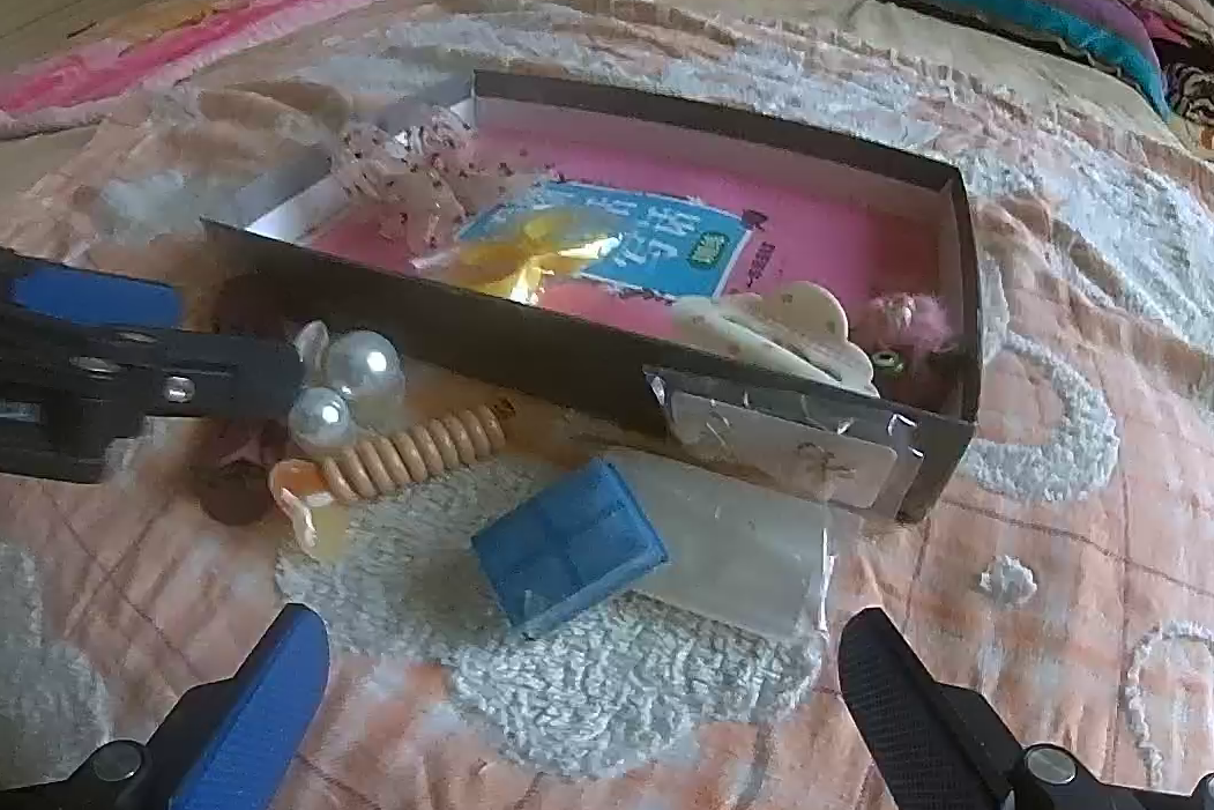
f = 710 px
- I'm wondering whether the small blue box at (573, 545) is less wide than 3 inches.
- yes
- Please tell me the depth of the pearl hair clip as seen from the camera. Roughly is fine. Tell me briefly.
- About 8 inches from the camera.
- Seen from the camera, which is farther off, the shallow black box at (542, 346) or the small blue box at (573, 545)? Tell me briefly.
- Looks like the shallow black box.
